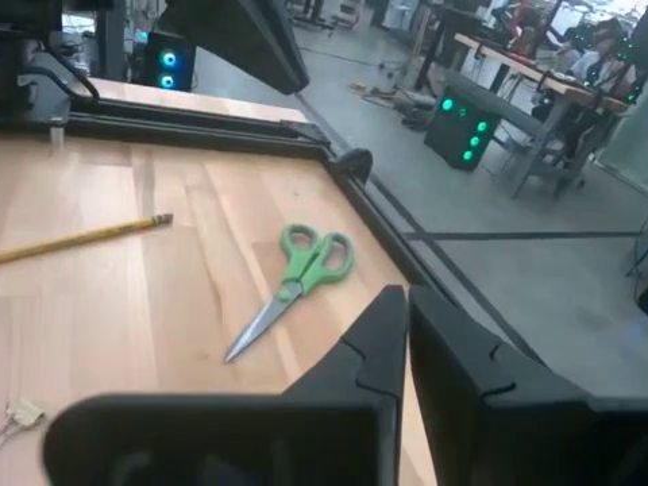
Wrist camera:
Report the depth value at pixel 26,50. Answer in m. 0.455m.
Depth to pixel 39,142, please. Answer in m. 0.468m.
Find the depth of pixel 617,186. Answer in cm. 395.0cm.
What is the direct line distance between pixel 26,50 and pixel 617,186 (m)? 4.682m.
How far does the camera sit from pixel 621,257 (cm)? 270.6cm.
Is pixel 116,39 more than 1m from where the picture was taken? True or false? True.
